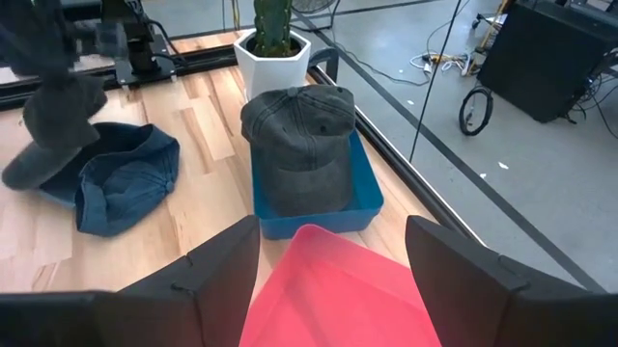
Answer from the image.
In the left-right direction, the cap located at [49, 126] is displaced from the claw by 33 cm to the left.
The forward distance from the fingertips along the approach axis to the cap located at [49, 126] is 28 cm.
